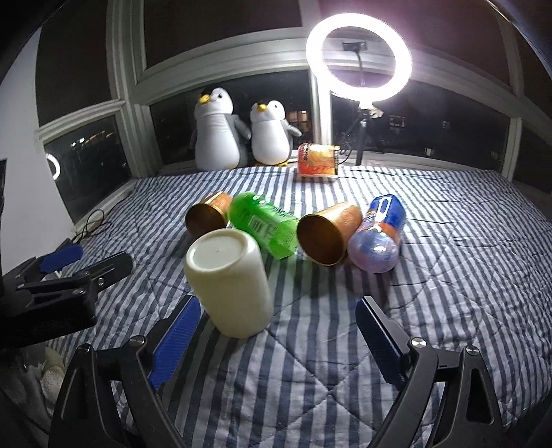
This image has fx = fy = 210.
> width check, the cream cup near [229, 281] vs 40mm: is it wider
Yes
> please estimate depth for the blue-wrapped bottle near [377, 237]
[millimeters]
235
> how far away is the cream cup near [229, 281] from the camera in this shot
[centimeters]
16.6
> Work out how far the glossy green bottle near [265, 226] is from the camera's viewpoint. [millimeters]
282
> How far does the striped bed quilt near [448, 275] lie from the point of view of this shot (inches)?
9.1
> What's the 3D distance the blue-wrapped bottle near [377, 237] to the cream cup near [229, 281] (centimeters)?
17.7
